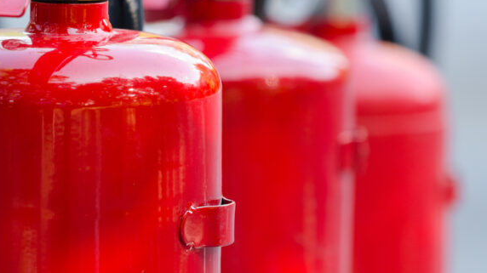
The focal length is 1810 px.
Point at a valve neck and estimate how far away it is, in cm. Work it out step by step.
Position in the image: (68, 18)
Edges: (29, 19), (108, 18)
Size in pixels = sqrt((108 - 29)^2 + (19 - 18)^2) = 79 px
True size: about 3.7 cm
Distance from the camera = focal length * true size / size in pixels = 1810 * 3.7 / 79 = 84.8 cm
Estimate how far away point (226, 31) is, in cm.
99.3
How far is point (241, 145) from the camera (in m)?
0.938
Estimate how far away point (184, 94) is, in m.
0.825
